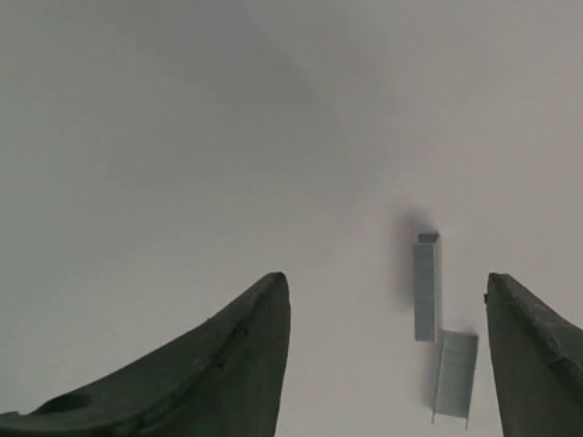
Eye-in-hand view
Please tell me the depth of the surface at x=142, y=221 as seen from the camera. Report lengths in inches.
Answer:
9.5 inches
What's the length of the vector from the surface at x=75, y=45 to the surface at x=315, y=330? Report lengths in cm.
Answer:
13.6 centimeters
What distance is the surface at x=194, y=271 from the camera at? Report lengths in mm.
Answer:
240 millimeters
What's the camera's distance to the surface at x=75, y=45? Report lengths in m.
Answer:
0.235 meters
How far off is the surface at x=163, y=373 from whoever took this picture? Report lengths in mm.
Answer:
89 millimeters
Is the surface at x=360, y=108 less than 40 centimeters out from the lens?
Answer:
Yes
